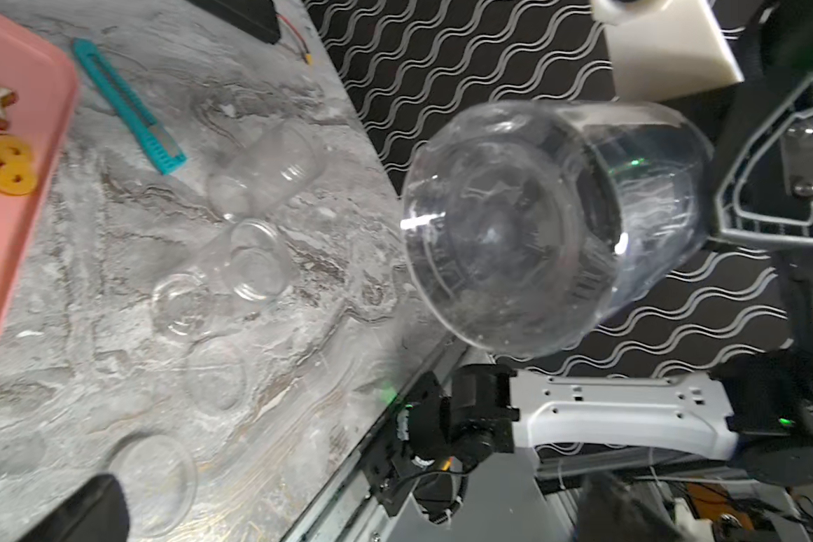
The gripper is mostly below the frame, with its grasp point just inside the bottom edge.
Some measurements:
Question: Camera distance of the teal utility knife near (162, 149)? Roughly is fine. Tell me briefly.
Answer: 47 centimeters from the camera.

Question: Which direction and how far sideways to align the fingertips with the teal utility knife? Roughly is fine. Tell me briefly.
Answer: Best guess: 19 centimeters left.

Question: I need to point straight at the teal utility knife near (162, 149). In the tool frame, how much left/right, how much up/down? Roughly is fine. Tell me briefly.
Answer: Move 19 centimeters left and 5 centimeters down.

